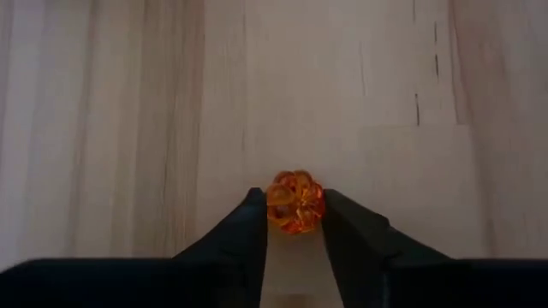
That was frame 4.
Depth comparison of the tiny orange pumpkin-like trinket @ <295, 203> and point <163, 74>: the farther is point <163, 74>.
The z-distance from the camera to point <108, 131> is 0.11 m.
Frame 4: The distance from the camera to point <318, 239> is 0.10 m.
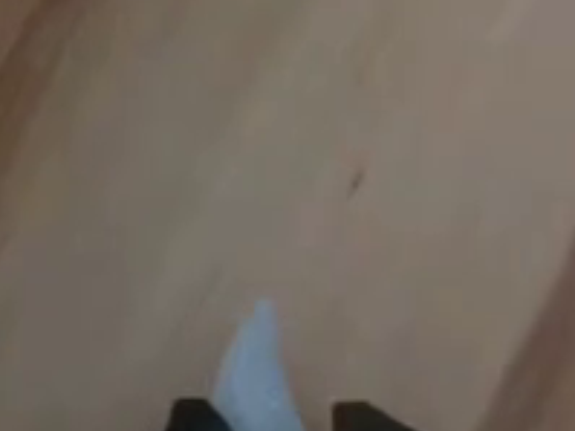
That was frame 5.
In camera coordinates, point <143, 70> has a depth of 0.13 m.
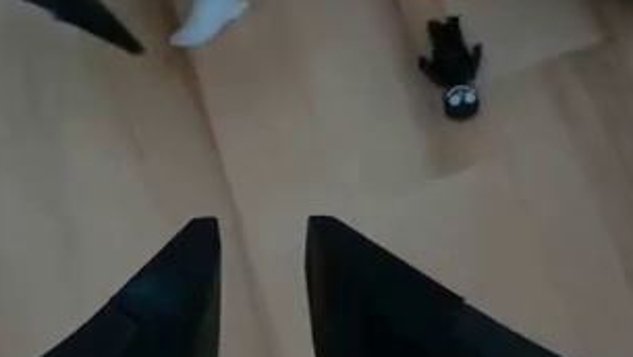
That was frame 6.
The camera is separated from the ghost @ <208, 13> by 0.25 m.
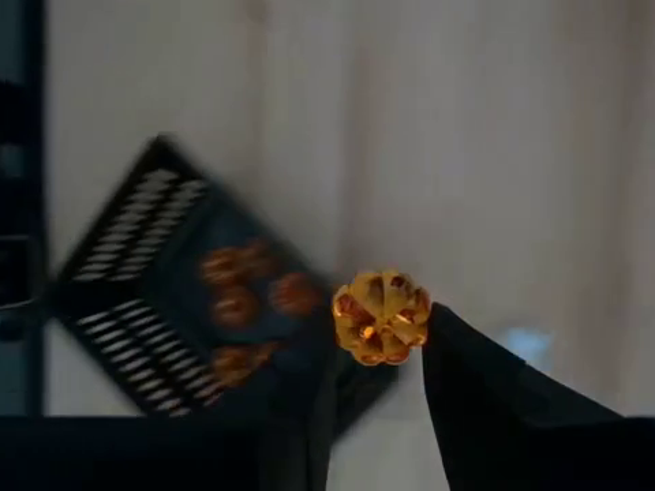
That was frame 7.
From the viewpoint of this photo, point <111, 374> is 0.21 m away.
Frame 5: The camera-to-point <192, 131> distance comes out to 0.13 m.
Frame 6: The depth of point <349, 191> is 0.24 m.
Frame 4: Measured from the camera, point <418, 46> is 0.11 m away.
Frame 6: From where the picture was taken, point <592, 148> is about 0.23 m away.
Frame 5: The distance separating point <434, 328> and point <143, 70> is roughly 0.05 m.
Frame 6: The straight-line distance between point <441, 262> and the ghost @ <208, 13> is 0.12 m.
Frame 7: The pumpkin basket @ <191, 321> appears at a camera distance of 0.26 m.
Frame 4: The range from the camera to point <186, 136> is 0.11 m.
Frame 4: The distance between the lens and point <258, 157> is 0.11 m.
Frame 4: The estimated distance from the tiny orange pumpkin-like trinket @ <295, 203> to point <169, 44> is 0.08 m.
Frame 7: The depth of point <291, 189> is 0.24 m.
